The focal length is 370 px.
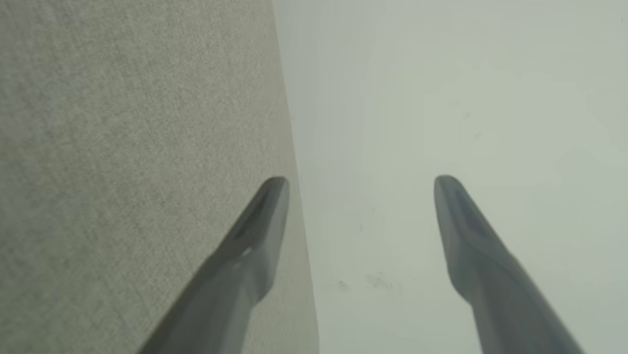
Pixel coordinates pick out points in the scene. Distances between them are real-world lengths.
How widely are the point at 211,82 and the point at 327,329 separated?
3.094 ft

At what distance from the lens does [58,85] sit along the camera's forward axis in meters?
0.146

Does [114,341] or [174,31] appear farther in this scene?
[174,31]

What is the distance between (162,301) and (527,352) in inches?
7.61

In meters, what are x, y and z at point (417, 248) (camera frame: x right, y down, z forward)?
(0.235, 0.163, 0.829)

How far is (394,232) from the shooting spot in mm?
814

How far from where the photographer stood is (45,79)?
0.461ft

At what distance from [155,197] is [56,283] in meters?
0.057

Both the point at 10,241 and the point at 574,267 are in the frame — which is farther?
the point at 574,267

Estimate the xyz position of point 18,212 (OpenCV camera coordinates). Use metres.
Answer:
(-0.098, 0.012, 0.138)

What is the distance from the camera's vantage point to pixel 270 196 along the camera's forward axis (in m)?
0.100

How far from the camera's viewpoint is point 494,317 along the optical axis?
65 millimetres

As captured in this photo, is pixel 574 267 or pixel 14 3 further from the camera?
pixel 574 267

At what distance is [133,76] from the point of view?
0.178 meters

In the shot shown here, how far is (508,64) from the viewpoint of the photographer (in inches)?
21.92

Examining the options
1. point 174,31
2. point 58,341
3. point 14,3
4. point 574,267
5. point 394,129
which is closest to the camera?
point 14,3

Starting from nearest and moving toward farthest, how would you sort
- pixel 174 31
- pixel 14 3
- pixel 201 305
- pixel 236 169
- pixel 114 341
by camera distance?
pixel 201 305 < pixel 14 3 < pixel 114 341 < pixel 174 31 < pixel 236 169

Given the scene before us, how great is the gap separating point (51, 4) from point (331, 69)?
51.8cm

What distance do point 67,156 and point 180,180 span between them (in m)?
0.068

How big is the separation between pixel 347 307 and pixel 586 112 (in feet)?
2.378

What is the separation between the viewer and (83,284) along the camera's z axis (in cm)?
16.4

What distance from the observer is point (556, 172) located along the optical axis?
2.125 ft

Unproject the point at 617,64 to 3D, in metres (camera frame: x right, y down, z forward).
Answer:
(0.486, -0.180, 0.518)
